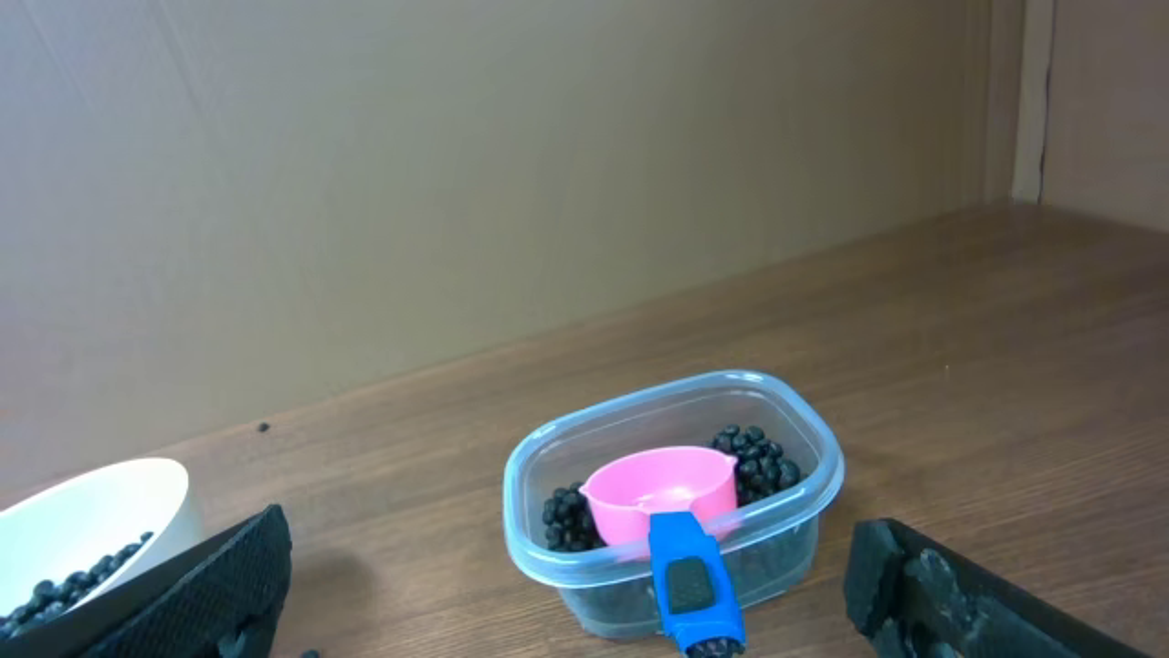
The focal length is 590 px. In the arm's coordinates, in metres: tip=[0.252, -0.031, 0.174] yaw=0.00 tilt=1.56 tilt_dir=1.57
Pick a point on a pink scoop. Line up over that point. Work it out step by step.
Pink scoop: pixel (676, 477)
Going straight down, the gripper lands: below the image
Gap right in the image ~ 0.015 m
Gap up in the image ~ 0.186 m
Image right, in the arm's axes = (cos(yaw), sin(yaw)) = (cos(0.00), sin(0.00)) = (1.000, 0.000)
Image up, in the arm's axes = (-sin(yaw), cos(yaw)) = (0.000, 1.000)
Move = gap right * image right + gap up * image up = 0.015 * (1.000, 0.000) + 0.186 * (0.000, 1.000) = (0.015, 0.186) m
New position = tip + move = (0.252, -0.031) + (0.015, 0.186) = (0.267, 0.155) m
Length of the move = sqrt(0.015**2 + 0.186**2) = 0.187 m
Lined up before the move (within 0.02 m)? 0.187 >= 0.02, so no
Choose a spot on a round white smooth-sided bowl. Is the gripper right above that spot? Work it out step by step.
Round white smooth-sided bowl: pixel (66, 527)
Going straight down, the gripper lands: below the image
Gap right in the image ~ -0.357 m
Gap up in the image ~ 0.203 m
Image right, in the arm's axes = (cos(yaw), sin(yaw)) = (cos(0.00), sin(0.00)) = (1.000, 0.000)
Image up, in the arm's axes = (-sin(yaw), cos(yaw)) = (0.000, 1.000)
Move = gap right * image right + gap up * image up = -0.357 * (1.000, 0.000) + 0.203 * (0.000, 1.000) = (-0.357, 0.203) m
New position = tip + move = (0.252, -0.031) + (-0.357, 0.203) = (-0.105, 0.172) m
Length of the move = sqrt((-0.357)**2 + 0.203**2) = 0.411 m
Lined up (within 0.02 m)? 0.411 >= 0.02, so no
